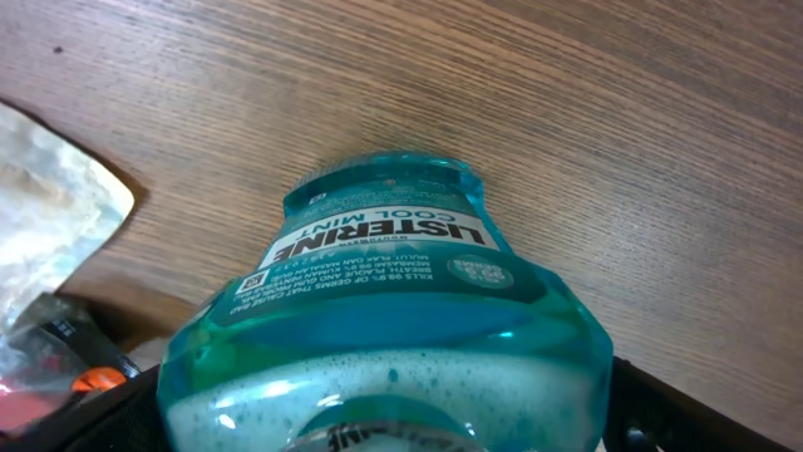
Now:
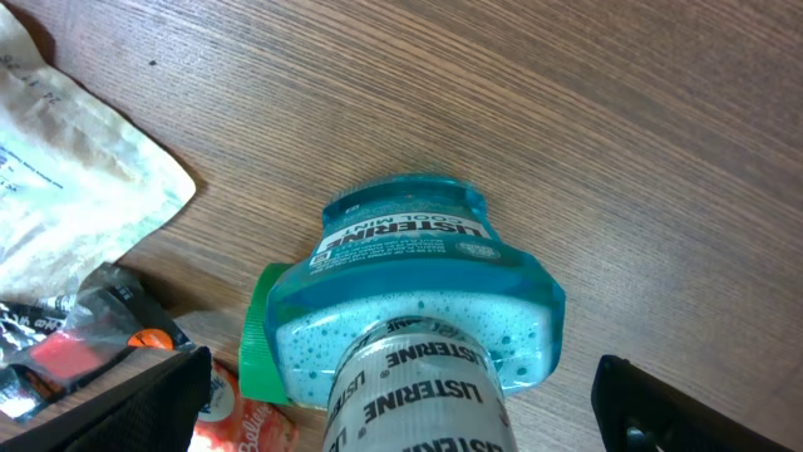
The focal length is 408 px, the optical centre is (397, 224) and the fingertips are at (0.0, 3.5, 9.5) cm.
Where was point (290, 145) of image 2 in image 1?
[240, 136]
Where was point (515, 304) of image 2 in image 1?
[536, 371]
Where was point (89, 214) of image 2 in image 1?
[10, 240]
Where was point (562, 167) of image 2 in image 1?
[567, 134]
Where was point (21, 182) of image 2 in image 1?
out of view
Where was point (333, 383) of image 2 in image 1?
out of view
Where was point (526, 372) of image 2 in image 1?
out of view
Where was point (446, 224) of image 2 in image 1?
[434, 223]
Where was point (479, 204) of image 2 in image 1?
[476, 189]
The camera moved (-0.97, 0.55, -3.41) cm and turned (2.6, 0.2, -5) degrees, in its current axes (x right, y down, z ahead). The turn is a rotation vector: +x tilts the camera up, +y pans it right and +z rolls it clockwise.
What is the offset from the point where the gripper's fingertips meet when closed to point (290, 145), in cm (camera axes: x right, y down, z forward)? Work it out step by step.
Match in image 1: (240, 136)
Lens distortion: small
With the camera's turn undone = (240, 136) rotated by (-2.6, -0.2, 5) degrees = (247, 142)
Disparity in x = 247 - 290 = -43 px
Pixels from centre = 247 - 397 = -150 px
Depth = (focal length · move right - pixels from centre · move ahead) / disparity = (408 · (-0.97) - (-150) · (-3.41)) / (-43) = (-395.76 - 511.5) / (-43) = -907.26 / (-43) = 21.1 cm
Right of the camera = (x - centre x) · depth / focal length = (290 - 397) · 21.1 / 408 = -5.5 cm
Down from the camera = (y - centre y) · depth / focal length = (145 - 224) · 21.1 / 408 = -4.1 cm
Offset = (right, down, depth) - fingertips = (-5.5, -4.1, 21.1) - (0.0, 3.5, 9.5) = (-5.5, -7.6, 11.6) cm
Is that point where the fingertips would close? no
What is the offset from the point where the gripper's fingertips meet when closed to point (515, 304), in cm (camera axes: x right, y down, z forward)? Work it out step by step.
Match in image 1: (536, 371)
Lens distortion: small
With the camera's turn undone = (536, 371) rotated by (-2.6, -0.2, 5) degrees = (523, 404)
Disparity in y = 404 - 304 = 100 px
Pixels from centre = 404 - 224 = 180 px
Depth = (focal length · move down - pixels from centre · move ahead) / disparity = (408 · 0.55 - 180 · (-3.41)) / 100 = (224.4 - (-613.8)) / 100 = 838.2 / 100 = 8.4 cm
Right of the camera = (x - centre x) · depth / focal length = (515 - 397) · 8.4 / 408 = 2.4 cm
Down from the camera = (y - centre y) · depth / focal length = (304 - 224) · 8.4 / 408 = 1.6 cm
Offset = (right, down, depth) - fingertips = (2.4, 1.6, 8.4) - (0.0, 3.5, 9.5) = (2.4, -1.9, -1.1) cm
Is that point where the fingertips would close? no
